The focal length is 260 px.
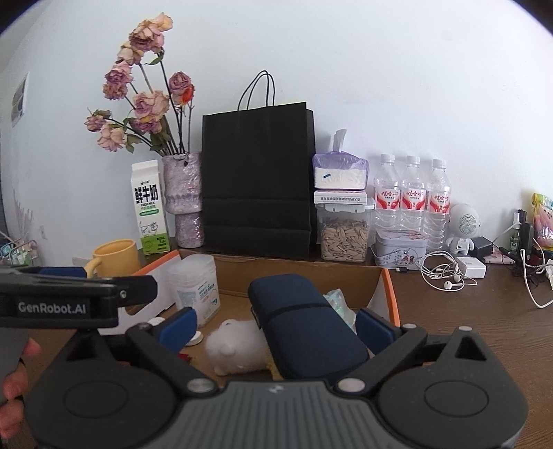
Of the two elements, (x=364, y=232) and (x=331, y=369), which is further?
(x=364, y=232)

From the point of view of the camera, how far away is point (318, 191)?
1.547 ft

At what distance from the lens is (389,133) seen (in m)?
0.51

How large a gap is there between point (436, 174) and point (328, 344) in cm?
50.5

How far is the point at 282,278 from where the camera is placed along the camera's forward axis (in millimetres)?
266

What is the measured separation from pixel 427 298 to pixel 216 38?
2.660 ft

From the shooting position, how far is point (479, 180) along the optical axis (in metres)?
0.48

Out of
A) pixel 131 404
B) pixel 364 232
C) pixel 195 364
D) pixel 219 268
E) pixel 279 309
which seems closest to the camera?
pixel 131 404

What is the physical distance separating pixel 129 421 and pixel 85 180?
1161 millimetres

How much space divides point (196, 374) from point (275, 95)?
644mm

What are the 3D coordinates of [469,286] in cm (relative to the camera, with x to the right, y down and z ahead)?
(36.5, 7.0, 38.6)

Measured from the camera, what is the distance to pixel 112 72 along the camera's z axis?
0.36 meters

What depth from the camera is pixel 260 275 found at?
381 millimetres

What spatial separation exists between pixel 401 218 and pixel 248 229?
0.35 m

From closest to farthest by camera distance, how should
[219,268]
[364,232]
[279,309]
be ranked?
1. [279,309]
2. [219,268]
3. [364,232]

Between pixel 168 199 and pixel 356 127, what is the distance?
1.598 ft

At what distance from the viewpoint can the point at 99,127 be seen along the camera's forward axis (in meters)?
0.54

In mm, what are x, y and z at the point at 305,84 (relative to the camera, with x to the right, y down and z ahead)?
(67, -399, 527)

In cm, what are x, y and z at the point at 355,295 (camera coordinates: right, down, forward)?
(11.0, 6.4, 34.6)

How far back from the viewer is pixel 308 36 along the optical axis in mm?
473

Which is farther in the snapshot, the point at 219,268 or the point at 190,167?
the point at 190,167

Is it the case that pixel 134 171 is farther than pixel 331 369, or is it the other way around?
pixel 134 171

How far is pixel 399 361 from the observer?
0.07 meters
